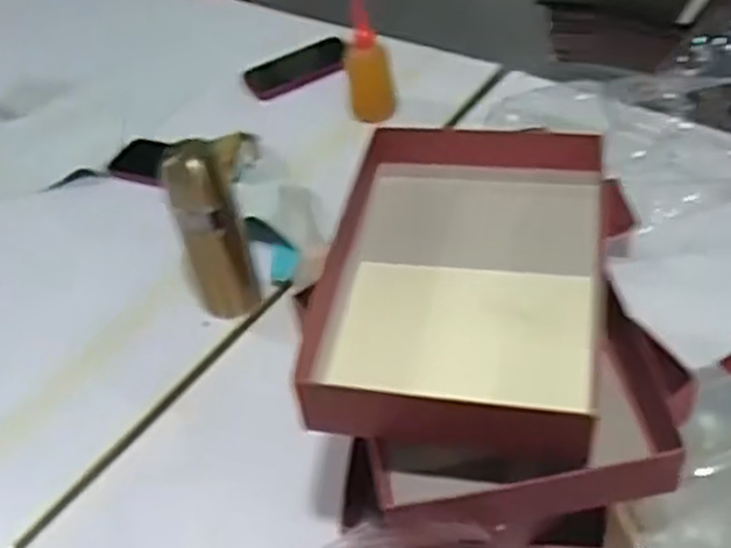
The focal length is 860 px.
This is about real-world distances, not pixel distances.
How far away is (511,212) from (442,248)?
0.234 ft

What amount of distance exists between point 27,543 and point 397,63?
0.928 metres

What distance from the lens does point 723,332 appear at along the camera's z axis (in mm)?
1018

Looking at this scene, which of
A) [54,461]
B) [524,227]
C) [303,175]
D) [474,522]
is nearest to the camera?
[474,522]

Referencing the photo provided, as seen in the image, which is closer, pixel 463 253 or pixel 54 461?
pixel 463 253

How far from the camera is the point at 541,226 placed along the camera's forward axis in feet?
2.569

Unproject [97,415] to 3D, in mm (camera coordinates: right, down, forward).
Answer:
(-298, 158, 961)

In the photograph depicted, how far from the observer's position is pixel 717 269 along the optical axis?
1.013 metres

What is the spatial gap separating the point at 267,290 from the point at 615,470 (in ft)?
1.596

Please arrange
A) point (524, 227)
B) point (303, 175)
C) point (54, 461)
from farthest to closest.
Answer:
point (303, 175) > point (54, 461) > point (524, 227)

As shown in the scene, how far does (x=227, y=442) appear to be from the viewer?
2.745ft

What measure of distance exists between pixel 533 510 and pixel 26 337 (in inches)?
36.04

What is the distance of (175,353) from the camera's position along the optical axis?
3.275 ft

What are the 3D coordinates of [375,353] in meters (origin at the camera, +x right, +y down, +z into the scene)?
(0.008, 0.062, 0.675)

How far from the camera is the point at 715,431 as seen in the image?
757 mm

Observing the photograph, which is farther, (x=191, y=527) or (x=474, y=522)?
(x=191, y=527)

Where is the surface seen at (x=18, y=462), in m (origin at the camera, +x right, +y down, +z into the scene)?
(-0.372, 0.202, 0.928)

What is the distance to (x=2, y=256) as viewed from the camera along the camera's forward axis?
131.8 cm

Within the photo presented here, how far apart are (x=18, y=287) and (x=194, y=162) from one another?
0.602 metres

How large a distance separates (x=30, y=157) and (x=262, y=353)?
2.085 feet

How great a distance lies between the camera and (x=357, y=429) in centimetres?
62.7

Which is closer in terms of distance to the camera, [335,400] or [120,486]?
[335,400]

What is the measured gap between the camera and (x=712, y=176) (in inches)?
39.35
